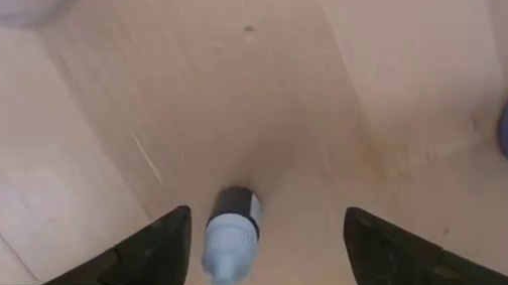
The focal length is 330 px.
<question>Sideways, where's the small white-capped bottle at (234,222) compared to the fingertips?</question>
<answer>0.013 m left</answer>
